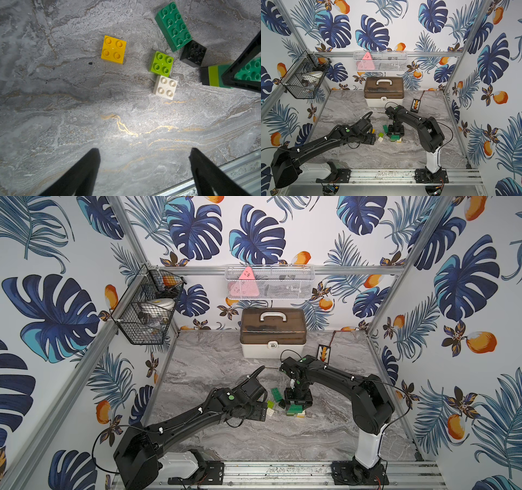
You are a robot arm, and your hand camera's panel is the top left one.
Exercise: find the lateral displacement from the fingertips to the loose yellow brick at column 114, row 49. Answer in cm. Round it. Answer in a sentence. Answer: The side offset from the fingertips to the loose yellow brick at column 114, row 49 works out to 5cm to the left.
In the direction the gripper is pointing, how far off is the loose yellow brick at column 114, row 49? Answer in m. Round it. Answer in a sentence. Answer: Only counting the approach direction, the loose yellow brick at column 114, row 49 is forward of the fingertip plane by 0.11m.
